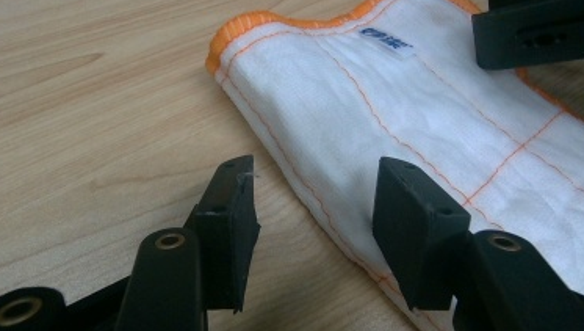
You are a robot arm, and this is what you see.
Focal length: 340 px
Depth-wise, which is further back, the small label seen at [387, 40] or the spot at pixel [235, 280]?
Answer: The small label seen at [387, 40]
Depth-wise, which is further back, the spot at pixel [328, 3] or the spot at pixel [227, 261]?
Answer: The spot at pixel [328, 3]
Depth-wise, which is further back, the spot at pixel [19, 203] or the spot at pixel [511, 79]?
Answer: The spot at pixel [511, 79]
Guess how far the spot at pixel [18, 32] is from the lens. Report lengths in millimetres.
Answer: Roughly 142 millimeters
